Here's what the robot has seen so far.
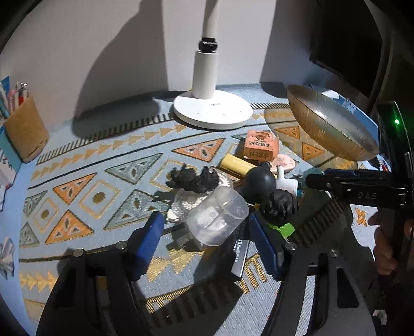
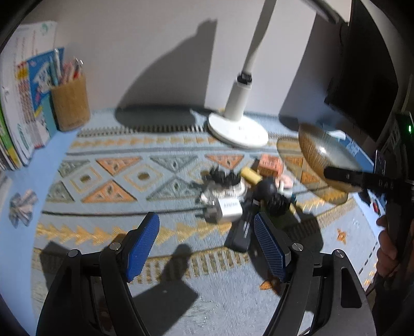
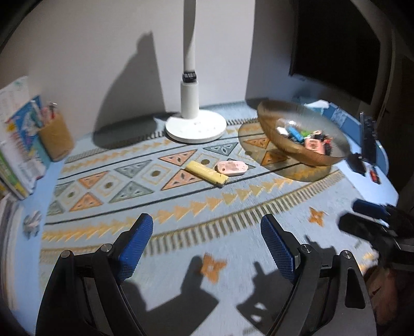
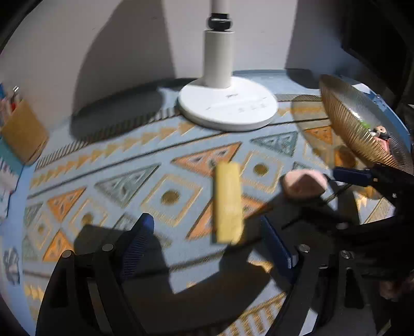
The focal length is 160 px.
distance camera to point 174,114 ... 221 mm
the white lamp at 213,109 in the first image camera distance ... 271 mm
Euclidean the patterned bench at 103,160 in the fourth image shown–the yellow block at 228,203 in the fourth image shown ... 163 mm
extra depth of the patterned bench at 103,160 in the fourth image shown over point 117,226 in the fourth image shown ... 46 mm
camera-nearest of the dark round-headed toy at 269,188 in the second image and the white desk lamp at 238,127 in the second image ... the dark round-headed toy
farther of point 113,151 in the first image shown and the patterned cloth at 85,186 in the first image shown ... point 113,151 in the first image shown
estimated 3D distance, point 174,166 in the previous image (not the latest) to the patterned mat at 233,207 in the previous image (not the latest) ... 137 mm
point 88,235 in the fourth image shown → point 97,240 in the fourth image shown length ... 13 mm
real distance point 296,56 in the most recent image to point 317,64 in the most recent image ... 97 mm
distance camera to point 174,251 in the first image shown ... 132 mm
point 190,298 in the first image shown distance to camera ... 103 mm
